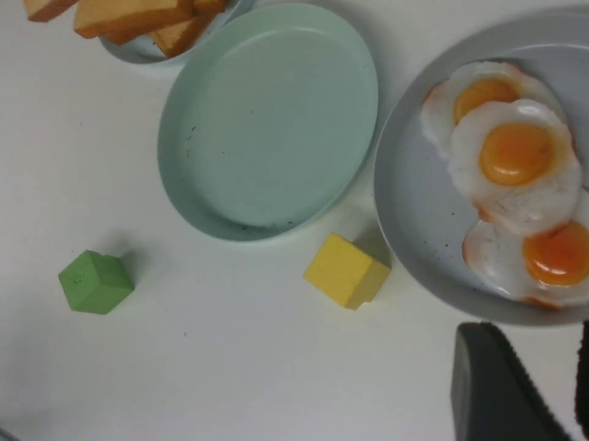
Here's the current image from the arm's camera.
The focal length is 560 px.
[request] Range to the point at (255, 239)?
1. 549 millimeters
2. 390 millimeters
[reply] 2.
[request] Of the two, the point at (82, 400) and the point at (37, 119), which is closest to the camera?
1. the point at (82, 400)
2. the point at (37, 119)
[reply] 1.
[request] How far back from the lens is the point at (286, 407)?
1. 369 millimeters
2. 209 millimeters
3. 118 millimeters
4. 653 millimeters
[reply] 1.
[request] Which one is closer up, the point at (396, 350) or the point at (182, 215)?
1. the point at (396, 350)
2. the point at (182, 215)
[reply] 1.
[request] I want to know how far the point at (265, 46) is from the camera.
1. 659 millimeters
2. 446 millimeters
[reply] 2.
